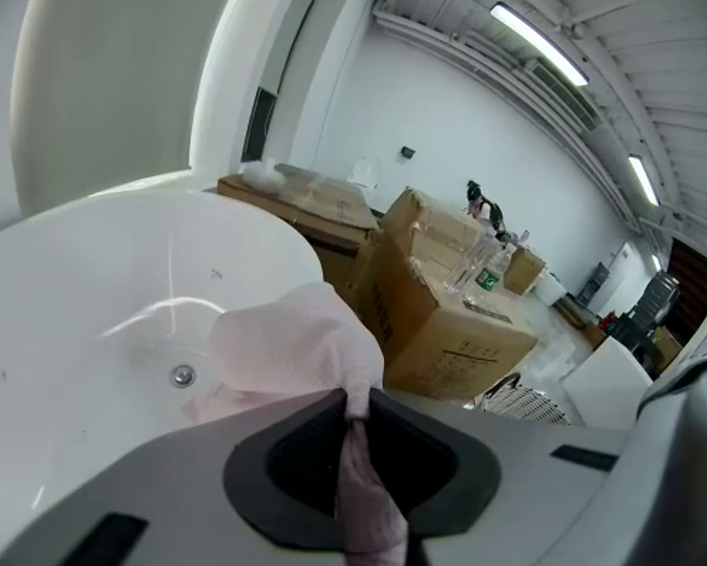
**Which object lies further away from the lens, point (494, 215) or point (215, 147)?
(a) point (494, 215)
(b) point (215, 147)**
(a)

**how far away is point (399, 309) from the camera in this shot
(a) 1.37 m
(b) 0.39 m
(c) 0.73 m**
(c)

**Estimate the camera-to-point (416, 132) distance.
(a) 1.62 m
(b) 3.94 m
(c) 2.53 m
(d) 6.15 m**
(c)

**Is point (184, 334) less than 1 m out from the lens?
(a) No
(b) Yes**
(b)

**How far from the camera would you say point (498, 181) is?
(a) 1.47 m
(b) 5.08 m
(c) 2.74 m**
(c)

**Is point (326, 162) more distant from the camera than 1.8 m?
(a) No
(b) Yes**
(b)

